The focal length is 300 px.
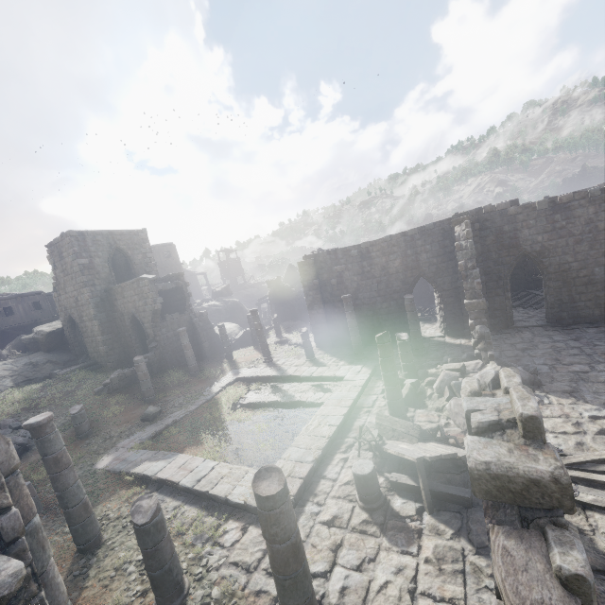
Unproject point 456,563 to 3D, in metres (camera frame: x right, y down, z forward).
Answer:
(2.96, 5.03, 5.82)

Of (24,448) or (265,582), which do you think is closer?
(265,582)

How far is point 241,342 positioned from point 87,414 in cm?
1400

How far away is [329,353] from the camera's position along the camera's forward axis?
20.8m

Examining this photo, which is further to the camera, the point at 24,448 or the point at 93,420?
the point at 93,420

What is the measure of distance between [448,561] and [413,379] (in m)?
7.05

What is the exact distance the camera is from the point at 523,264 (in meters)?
24.0

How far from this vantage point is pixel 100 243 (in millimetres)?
23359

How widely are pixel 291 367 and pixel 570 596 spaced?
16.5 meters

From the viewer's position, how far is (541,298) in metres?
20.9

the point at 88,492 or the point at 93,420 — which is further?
the point at 93,420

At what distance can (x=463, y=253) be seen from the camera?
43.1ft

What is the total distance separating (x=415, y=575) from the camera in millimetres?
5797

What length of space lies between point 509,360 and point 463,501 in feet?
29.3

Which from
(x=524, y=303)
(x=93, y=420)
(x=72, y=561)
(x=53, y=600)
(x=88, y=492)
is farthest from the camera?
(x=524, y=303)

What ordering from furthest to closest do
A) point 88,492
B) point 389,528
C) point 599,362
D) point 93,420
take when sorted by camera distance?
point 93,420 > point 599,362 > point 88,492 > point 389,528

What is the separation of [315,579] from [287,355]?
16.2 metres

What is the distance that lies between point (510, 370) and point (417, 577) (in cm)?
454

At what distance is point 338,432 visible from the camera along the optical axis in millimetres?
10969

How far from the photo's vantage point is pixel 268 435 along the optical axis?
40.8ft

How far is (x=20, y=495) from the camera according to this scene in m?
3.70

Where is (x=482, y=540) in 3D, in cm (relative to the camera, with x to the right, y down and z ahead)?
(364, 480, 611)

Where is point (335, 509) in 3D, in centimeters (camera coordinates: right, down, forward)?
(84, 532, 779)
